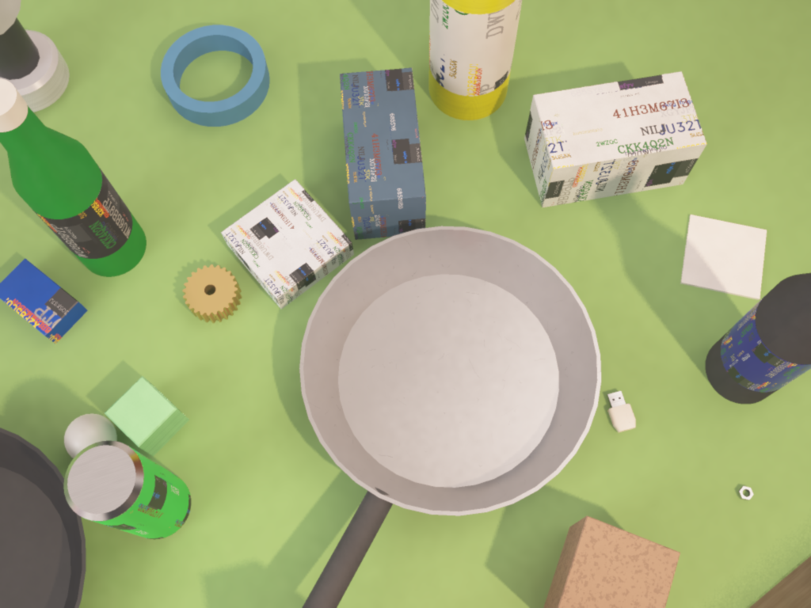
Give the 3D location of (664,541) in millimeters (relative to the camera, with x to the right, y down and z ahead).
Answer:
(204, 187, 670)

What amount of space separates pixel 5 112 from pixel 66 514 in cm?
30.9

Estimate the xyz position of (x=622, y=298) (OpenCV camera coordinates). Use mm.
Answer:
(189, -4, 742)

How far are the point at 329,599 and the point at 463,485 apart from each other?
0.472ft

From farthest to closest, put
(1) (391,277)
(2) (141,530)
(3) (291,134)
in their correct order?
(3) (291,134) → (1) (391,277) → (2) (141,530)

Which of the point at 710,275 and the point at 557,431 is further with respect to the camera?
the point at 710,275

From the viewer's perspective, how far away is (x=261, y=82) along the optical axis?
2.628ft

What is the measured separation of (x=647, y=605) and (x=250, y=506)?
1.020 feet

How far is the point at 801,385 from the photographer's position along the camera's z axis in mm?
712

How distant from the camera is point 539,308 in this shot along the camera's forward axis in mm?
727

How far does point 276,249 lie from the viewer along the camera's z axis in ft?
2.408

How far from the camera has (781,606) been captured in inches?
53.94

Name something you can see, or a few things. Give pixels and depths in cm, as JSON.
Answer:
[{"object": "can", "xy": [126, 491], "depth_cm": 55.7}, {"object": "ball", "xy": [88, 432], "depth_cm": 66.8}]

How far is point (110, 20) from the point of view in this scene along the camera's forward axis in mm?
857

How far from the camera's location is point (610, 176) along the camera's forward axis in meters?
0.740

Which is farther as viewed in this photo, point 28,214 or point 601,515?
point 28,214

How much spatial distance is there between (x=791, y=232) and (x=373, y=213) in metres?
0.376

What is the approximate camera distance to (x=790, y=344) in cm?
58.0
